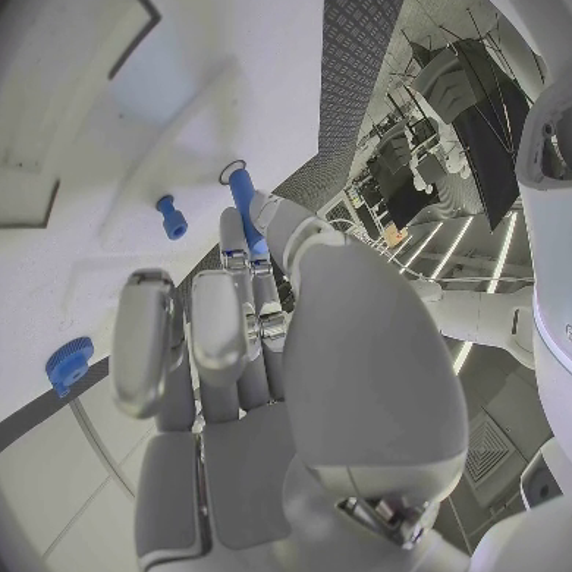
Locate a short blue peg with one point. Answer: (170, 217)
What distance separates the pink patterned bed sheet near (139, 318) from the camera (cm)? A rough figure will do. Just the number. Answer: pink patterned bed sheet not visible
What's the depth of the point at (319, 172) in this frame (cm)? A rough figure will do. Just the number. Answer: 30
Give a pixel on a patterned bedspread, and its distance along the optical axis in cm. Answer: not in the image
